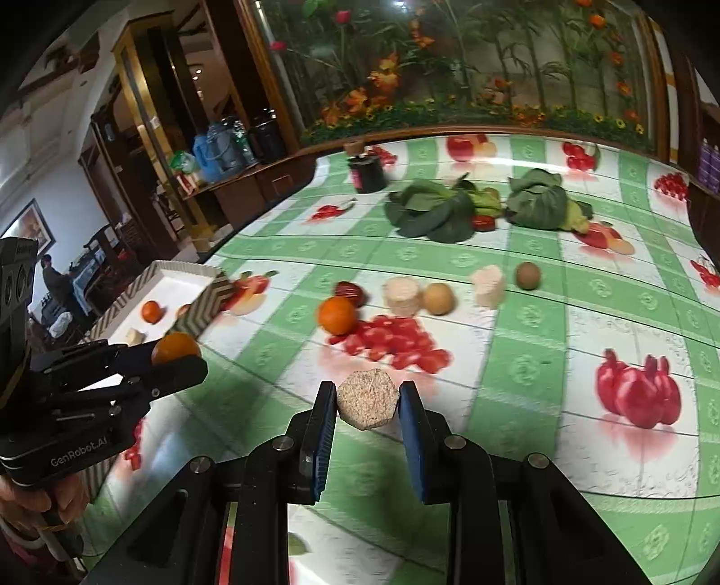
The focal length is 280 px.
How far do you reckon the point at (369, 106) is from the point at (253, 177)? In cm, please. Round it. Write numbers in words. -> seventy centimetres
Now determine: the point at (422, 334) or the point at (253, 177), which is farther from the camera? -> the point at (253, 177)
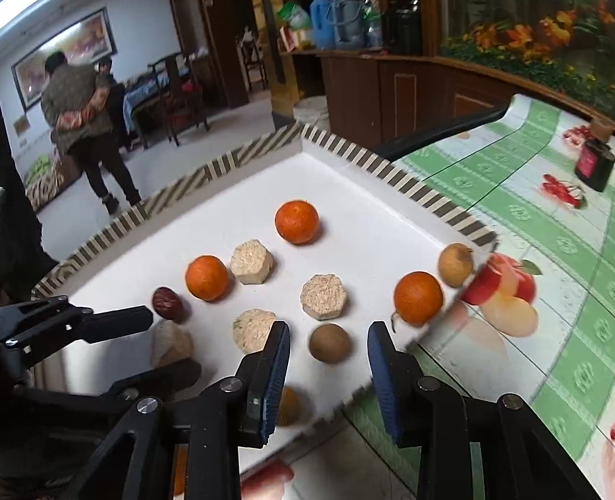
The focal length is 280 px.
How far do you reckon the point at (357, 71) is from the point at (435, 64)? In cm, please. Round it. Write numbers in words. -> thirty-nine centimetres
Now determine: the point at (276, 329) or the point at (357, 71), which is farther from the camera? -> the point at (357, 71)
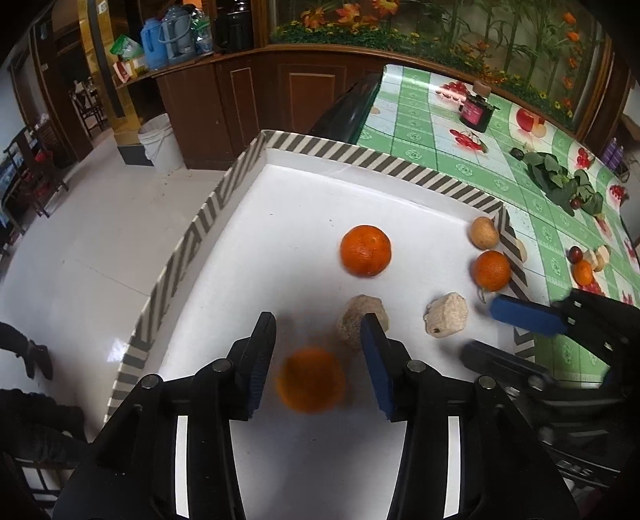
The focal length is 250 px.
How far do you reckon the point at (135, 191) is from the point at (515, 176)? In cm, please. Round it. Write numbers in words. -> one hundred ninety centimetres
Now determine: the point at (515, 176) or the point at (344, 371), which is farther from the camera? -> the point at (515, 176)
